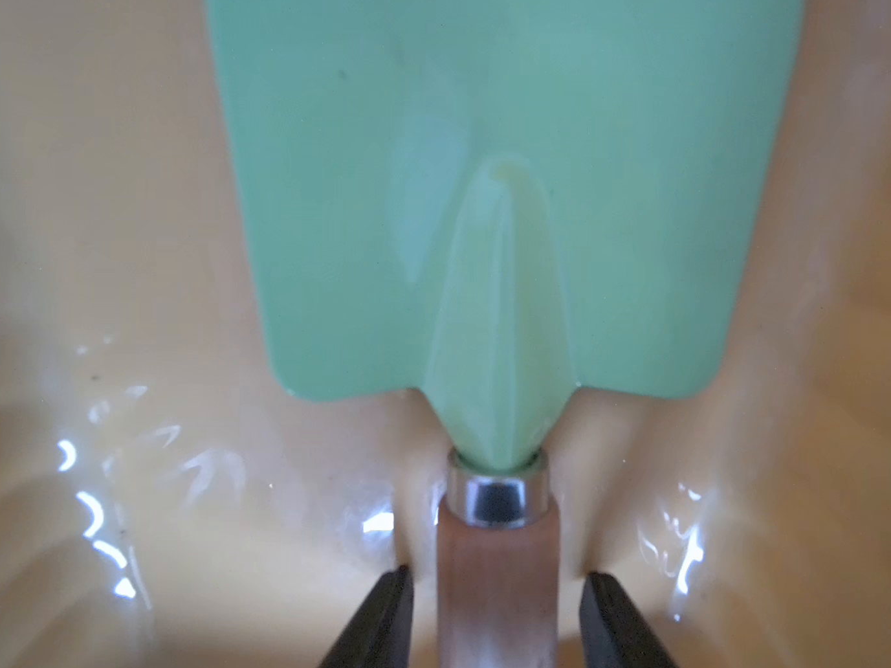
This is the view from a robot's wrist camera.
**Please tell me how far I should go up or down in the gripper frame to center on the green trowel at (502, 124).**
up: 8.6 cm

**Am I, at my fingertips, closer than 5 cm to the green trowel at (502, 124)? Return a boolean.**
false

